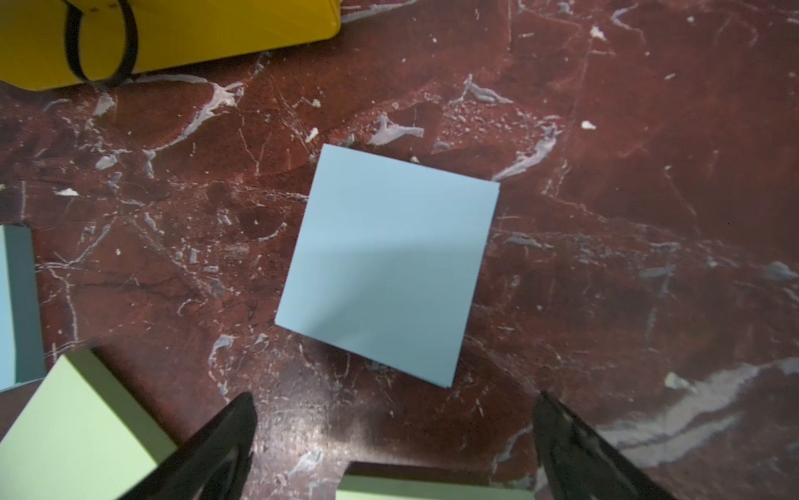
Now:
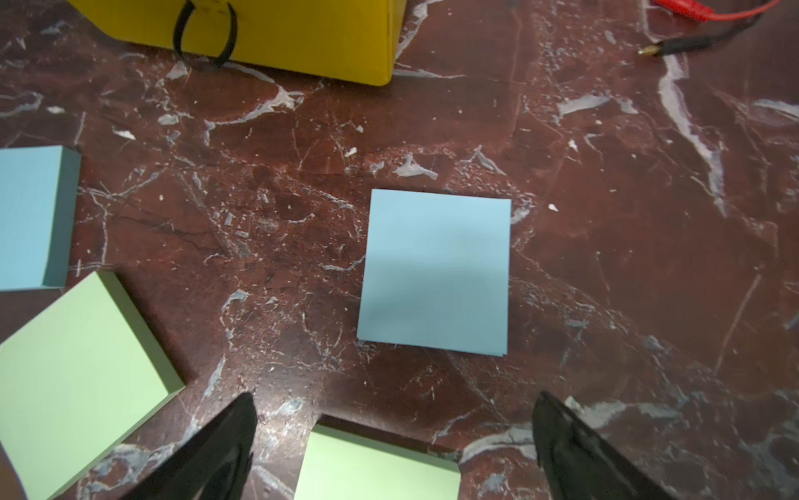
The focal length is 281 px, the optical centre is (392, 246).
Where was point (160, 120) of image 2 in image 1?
[98, 165]
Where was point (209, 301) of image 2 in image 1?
[194, 356]
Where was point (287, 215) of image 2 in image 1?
[256, 232]
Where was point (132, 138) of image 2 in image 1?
[75, 194]
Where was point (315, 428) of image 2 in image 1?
[343, 480]
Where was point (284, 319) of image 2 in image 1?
[279, 357]
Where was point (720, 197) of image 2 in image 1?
out of view
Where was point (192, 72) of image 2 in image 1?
[119, 100]
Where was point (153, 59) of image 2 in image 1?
[76, 100]
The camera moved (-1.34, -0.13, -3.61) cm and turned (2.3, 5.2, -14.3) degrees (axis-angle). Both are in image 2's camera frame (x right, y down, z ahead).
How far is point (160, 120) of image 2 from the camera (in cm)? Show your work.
Match in image 1: (98, 165)
Lens distortion: small, but non-square pixels can throw off triangulation
Estimated depth ≈ 17.7 cm
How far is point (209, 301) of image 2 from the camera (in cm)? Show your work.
Match in image 1: (194, 356)
Lens distortion: small
Without the rotation = (194, 356) rotated by (-2.3, -5.2, 14.3) degrees = (125, 317)
Shift in x = 125 − 209 = -84 px
Pixels from centre = 125 − 392 = -267 px
Depth = (focal length × move right − pixels from centre × move ahead) ÷ shift = (281 × (-1.34) − (-267) × (-3.61)) ÷ (-84) = (-376.54 − 963.87) ÷ (-84) = -1340.41 ÷ (-84) = 16.0 cm
